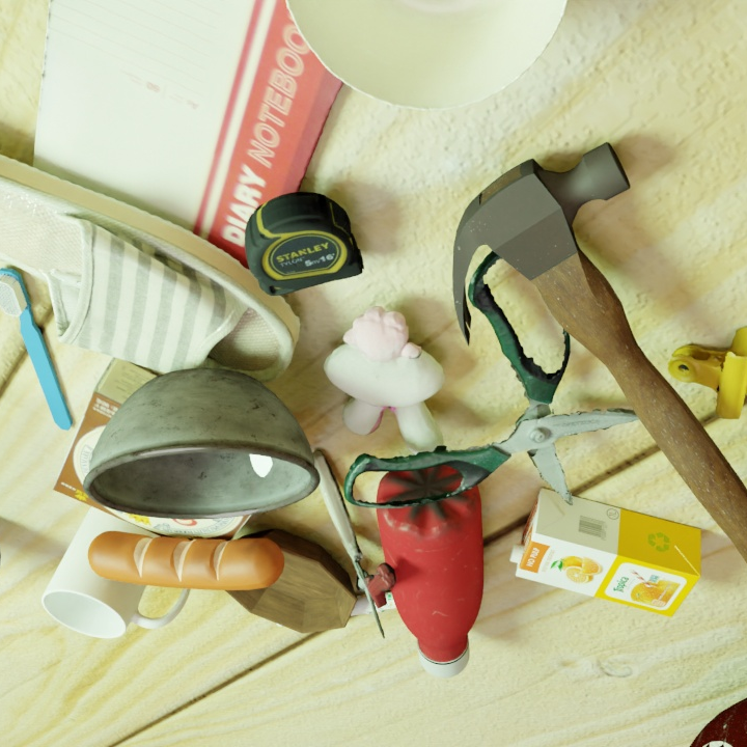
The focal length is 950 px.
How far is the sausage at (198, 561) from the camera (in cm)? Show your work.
Edge pixels: (88, 557), (284, 566)
Actual span across the view ≈ 15.3 cm
Span in the image = √((284 − 88)² + (566 − 557)²) = 196 px
Distance from the camera = focal length × actual span / span in the image = 950 × 15.3 / 196 = 74.2 cm
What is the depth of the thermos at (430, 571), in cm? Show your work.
Edge pixels: (429, 468), (434, 675)
Actual span across the view ≈ 15.9 cm
Span in the image = √((434 − 429)² + (675 − 468)²) = 207 px
Distance from the camera = focal length × actual span / span in the image = 950 × 15.9 / 207 = 73.0 cm
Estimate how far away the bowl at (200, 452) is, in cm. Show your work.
Edge pixels: (84, 478), (318, 478)
Actual span across the view ≈ 15.0 cm
Span in the image = 318 − 84 = 234 px
Distance from the camera = focal length × actual span / span in the image = 950 × 15.0 / 234 = 60.9 cm
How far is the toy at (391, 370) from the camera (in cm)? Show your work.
Edge pixels: (370, 308), (370, 433)
Actual span across the view ≈ 8.0 cm
Span in the image = 433 − 308 = 125 px
Distance from the camera = focal length × actual span / span in the image = 950 × 8.0 / 125 = 60.8 cm
